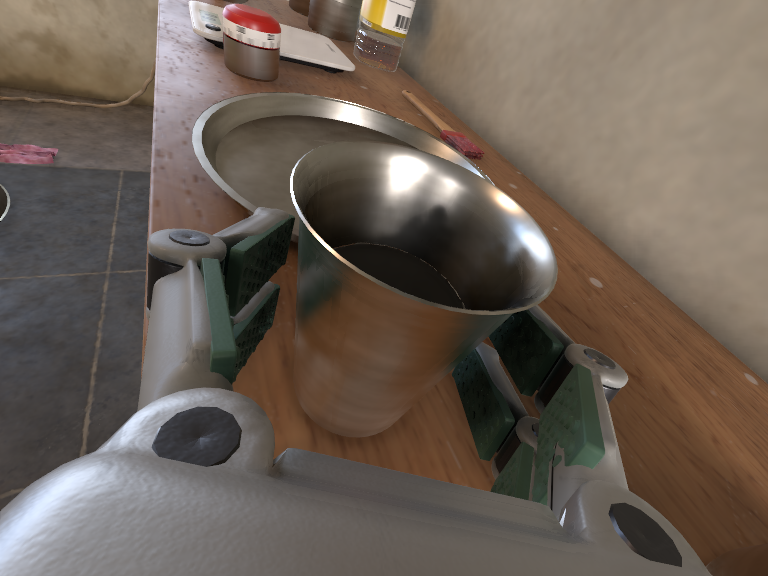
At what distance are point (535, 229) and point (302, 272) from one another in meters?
0.072

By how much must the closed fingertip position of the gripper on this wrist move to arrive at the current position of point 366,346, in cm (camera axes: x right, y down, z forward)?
(-0.4, 0.4, -4.5)

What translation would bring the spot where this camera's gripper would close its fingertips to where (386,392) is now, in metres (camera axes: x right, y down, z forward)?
(0.002, 0.022, -0.027)

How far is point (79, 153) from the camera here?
1410 millimetres

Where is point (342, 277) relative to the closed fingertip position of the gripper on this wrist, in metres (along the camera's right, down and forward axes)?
(-0.008, -0.013, -0.057)

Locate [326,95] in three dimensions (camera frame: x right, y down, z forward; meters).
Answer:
(-0.075, -0.253, 0.430)

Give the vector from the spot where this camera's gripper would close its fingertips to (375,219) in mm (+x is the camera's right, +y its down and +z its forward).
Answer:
(-2, -38, 1)

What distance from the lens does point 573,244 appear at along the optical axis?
33.8 centimetres

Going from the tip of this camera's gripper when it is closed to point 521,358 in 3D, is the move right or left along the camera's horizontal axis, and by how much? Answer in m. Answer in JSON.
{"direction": "right", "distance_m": 0.045}

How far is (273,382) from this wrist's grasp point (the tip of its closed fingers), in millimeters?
61

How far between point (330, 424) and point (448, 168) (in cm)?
10.8

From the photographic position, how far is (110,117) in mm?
1662

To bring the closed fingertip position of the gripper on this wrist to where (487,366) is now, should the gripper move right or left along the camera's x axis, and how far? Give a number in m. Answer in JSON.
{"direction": "right", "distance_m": 0.042}

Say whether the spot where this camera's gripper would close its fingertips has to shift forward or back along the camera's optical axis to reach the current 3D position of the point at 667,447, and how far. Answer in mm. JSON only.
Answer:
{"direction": "forward", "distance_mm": 60}

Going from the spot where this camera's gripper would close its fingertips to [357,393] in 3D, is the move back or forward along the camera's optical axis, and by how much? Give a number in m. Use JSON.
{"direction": "back", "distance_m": 0.024}

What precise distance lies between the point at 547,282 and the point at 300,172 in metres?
0.070

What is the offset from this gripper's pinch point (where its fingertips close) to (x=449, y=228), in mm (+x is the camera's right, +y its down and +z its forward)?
(27, -34, -1)

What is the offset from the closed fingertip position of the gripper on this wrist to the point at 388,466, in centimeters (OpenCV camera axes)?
(0.3, 6.4, 0.8)

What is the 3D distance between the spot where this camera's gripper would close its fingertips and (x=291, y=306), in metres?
0.071

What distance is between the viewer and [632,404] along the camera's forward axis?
204mm
